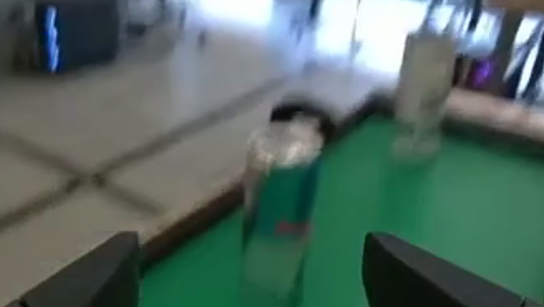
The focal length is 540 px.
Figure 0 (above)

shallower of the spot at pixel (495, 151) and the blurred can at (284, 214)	the blurred can at (284, 214)
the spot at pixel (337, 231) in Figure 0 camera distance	0.54 metres
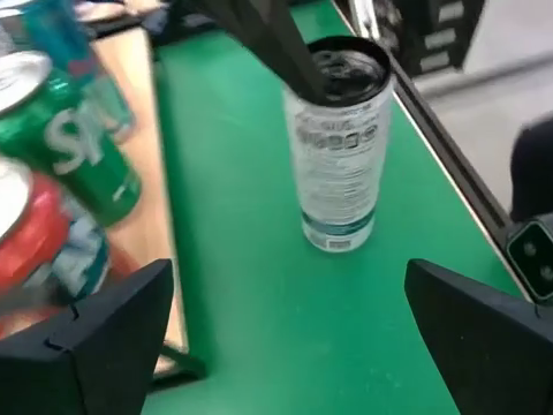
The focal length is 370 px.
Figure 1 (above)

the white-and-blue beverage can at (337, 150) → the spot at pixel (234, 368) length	0.18 metres
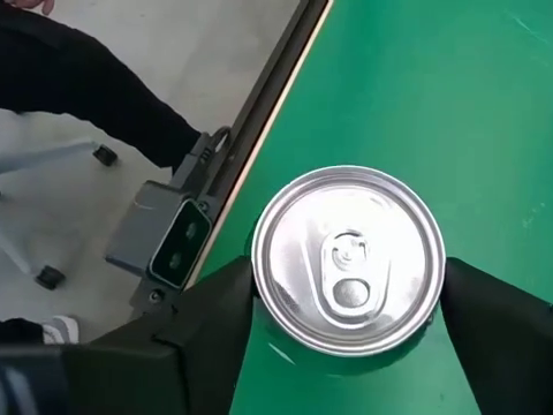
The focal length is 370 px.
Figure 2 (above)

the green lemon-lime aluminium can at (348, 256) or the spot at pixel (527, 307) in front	the spot at pixel (527, 307)
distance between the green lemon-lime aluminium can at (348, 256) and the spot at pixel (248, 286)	0.03 metres
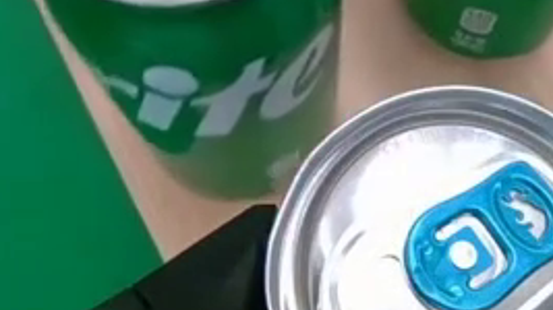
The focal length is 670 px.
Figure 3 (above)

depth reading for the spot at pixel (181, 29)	0.13 metres
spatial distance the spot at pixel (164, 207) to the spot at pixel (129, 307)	0.16 metres
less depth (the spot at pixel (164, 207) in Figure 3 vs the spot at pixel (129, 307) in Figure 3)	the spot at pixel (129, 307) in Figure 3
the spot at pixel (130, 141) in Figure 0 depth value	2.41 metres
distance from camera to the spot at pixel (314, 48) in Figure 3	0.15 metres
